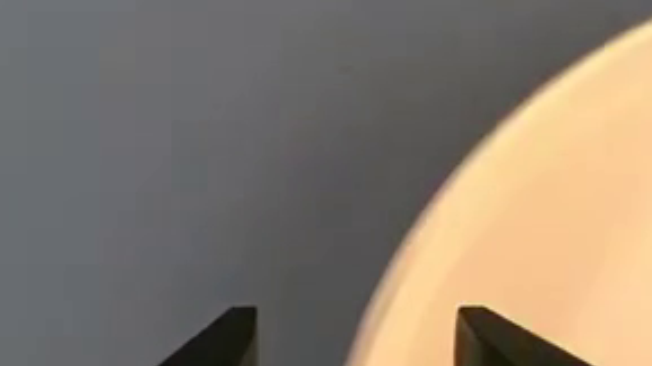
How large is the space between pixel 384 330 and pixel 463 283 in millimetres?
17

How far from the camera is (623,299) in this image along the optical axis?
0.14m

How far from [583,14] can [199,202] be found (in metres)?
0.08

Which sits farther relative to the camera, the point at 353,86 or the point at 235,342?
the point at 353,86

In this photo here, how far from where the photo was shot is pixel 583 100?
4.96 inches

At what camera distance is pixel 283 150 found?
133mm

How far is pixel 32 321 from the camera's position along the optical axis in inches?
5.13

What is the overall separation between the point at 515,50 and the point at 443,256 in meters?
0.04

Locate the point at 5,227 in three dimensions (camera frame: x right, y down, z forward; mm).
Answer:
(-58, 8, 129)

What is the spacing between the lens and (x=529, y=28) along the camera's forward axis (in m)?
0.14

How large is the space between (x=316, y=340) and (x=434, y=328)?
0.02 m

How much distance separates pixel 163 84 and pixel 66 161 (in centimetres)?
2.2

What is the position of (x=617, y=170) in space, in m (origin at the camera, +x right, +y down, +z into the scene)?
(0.051, -0.002, 0.132)

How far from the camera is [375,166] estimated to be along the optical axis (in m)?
0.14

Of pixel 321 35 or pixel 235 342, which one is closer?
pixel 235 342

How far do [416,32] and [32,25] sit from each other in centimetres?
6.8

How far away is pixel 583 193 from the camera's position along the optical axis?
0.431 ft

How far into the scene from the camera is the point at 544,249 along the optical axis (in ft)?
0.43

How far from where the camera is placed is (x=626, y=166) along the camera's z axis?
5.20 inches

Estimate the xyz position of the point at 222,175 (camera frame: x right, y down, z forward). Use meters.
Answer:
(-0.019, -0.001, 0.132)

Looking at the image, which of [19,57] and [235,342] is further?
[19,57]
